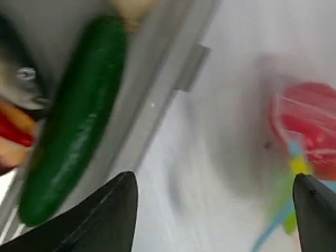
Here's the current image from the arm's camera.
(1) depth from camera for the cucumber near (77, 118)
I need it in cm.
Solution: Approximately 33.2 cm.
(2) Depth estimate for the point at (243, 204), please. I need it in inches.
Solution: Looks like 16.5 in.
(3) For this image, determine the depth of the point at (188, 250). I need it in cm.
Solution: The depth is 41.5 cm.
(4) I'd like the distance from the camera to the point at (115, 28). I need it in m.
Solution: About 0.338 m.
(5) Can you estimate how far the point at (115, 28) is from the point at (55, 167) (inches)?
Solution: I'd say 4.4 in.
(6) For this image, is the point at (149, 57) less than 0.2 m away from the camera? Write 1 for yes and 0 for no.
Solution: 0
